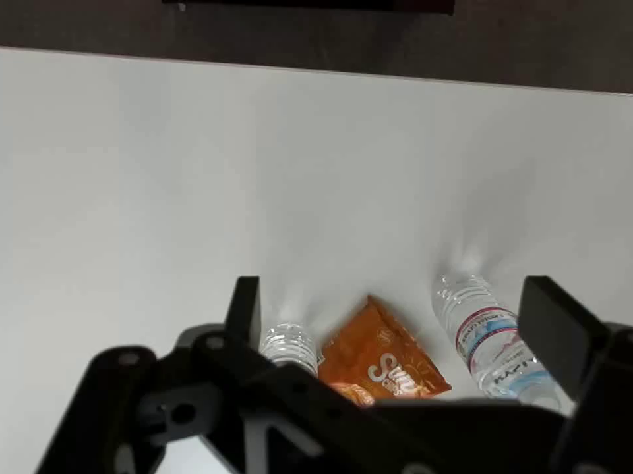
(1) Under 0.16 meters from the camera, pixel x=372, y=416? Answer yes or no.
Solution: yes
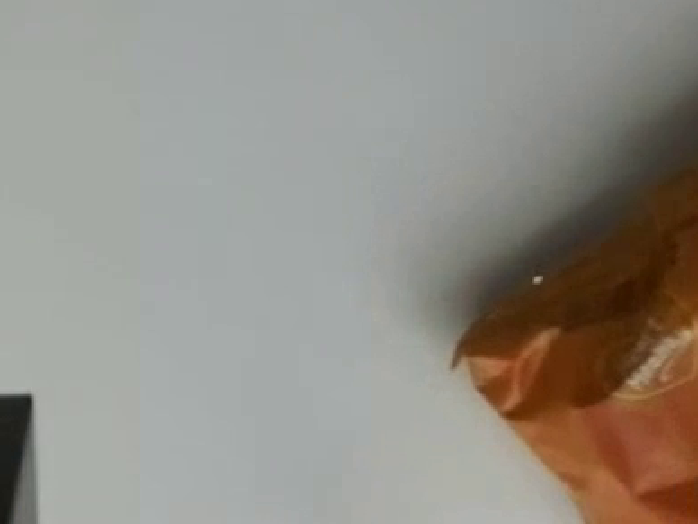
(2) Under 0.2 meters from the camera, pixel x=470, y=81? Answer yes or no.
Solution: no
